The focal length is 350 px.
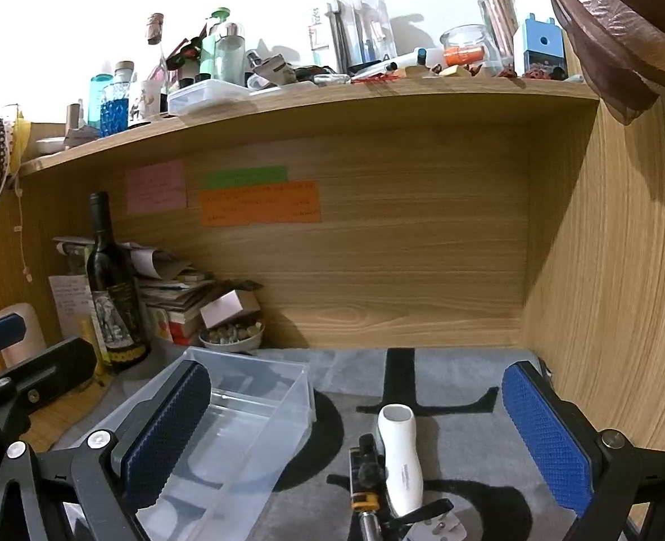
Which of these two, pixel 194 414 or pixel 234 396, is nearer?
pixel 194 414

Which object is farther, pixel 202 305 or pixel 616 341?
pixel 202 305

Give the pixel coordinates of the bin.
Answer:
[241,447]

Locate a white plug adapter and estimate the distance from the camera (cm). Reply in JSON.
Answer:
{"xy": [435, 527], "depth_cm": 19.2}

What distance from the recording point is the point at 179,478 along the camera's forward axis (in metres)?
0.279

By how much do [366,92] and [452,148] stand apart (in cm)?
24.1

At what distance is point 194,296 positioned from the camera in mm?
516

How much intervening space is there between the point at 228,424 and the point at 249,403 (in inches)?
1.48

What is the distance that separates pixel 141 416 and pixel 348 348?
0.465 m

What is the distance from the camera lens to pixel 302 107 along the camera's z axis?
28.7 centimetres

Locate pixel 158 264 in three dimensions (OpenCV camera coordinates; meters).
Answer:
(-0.301, -0.010, 0.548)

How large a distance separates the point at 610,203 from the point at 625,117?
0.123 meters

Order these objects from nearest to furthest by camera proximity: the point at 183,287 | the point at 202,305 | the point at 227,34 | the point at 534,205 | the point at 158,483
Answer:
the point at 158,483, the point at 227,34, the point at 534,205, the point at 183,287, the point at 202,305

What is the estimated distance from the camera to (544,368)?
0.370 m

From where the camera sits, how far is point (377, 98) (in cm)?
26.9

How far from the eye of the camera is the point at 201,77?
1.246 ft

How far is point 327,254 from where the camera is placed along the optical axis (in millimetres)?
538

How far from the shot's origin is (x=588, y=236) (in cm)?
27.7

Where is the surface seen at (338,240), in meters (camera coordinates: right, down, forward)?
(0.009, -0.046, 0.529)
